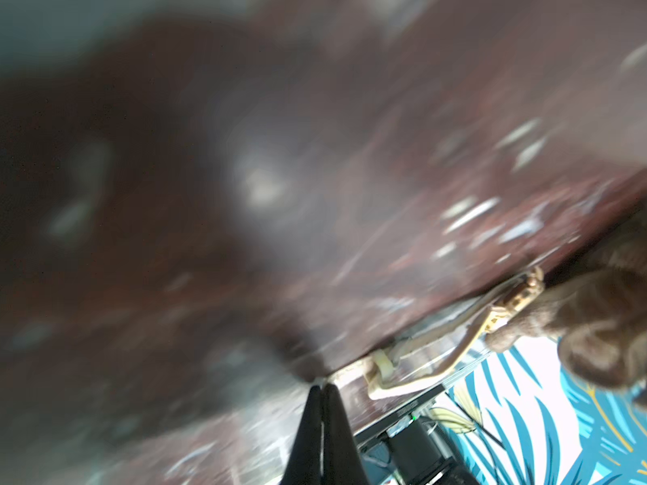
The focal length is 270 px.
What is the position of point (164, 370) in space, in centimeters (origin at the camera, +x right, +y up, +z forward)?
(-2.7, -2.0, 4.6)

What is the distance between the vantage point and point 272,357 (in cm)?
6.3

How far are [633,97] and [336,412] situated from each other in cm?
10.1

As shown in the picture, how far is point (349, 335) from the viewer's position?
0.254ft

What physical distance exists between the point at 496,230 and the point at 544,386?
632mm

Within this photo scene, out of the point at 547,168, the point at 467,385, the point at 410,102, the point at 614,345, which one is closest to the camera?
the point at 410,102

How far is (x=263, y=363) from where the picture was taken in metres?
0.063

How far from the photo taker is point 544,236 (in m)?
0.106

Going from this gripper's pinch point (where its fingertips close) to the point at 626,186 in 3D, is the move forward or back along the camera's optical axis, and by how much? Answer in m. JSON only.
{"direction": "forward", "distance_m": 0.019}

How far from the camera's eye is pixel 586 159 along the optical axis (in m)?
0.071

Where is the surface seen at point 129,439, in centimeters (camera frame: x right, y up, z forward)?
(-4.1, -3.9, 5.7)

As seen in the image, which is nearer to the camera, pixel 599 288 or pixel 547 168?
pixel 547 168

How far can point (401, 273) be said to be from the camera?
6.5 cm

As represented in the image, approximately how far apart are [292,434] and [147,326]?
12.8cm

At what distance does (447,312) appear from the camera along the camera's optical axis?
0.378ft

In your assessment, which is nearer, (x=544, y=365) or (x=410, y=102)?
(x=410, y=102)

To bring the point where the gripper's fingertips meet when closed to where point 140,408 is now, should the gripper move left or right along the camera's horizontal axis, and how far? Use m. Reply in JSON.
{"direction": "left", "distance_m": 0.034}

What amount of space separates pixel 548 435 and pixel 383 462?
14.72 inches

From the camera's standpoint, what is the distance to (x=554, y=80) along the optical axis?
0.138 feet

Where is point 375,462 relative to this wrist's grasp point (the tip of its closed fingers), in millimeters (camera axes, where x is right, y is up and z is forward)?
(71, -234, 280)

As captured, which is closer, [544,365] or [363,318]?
[363,318]

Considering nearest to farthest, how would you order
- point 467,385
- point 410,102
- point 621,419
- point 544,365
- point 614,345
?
point 410,102 < point 614,345 < point 621,419 < point 544,365 < point 467,385

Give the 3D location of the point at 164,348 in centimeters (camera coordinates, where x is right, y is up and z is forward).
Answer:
(-2.5, -1.5, 4.2)

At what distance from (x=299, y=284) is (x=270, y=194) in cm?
2.0

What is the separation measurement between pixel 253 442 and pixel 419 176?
118 millimetres

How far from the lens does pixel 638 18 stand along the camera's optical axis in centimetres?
4.1

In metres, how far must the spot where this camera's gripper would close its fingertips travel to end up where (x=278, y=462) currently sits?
0.128
